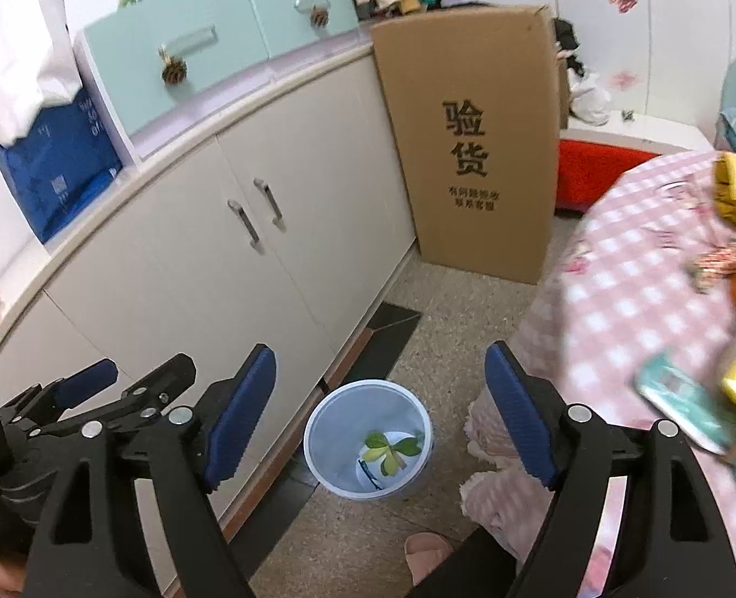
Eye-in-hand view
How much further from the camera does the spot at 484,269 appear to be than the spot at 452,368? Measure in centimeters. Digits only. 16.9
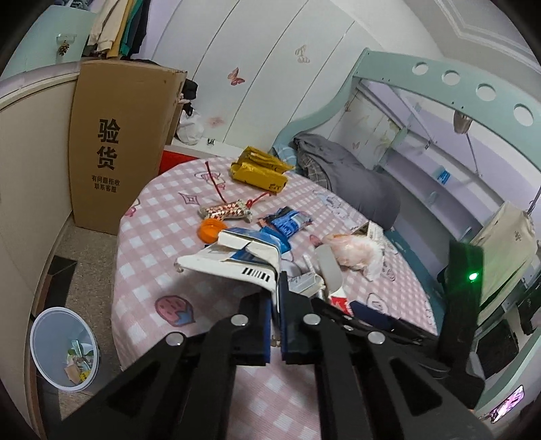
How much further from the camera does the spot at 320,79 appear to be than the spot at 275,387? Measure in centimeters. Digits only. 115.4
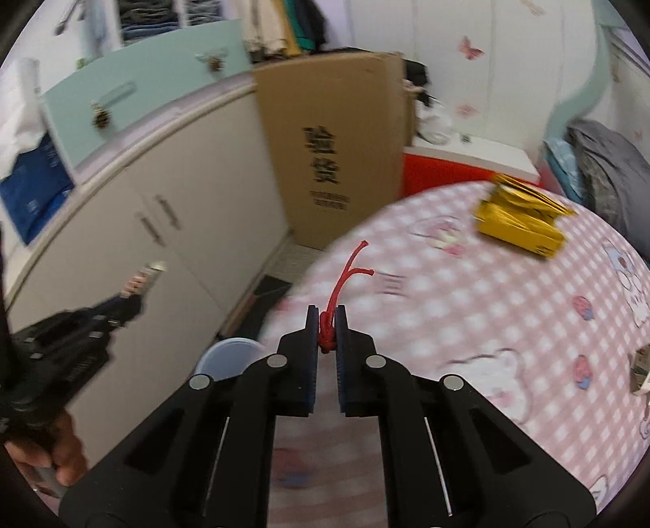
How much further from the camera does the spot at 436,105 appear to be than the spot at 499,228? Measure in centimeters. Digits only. 78.1
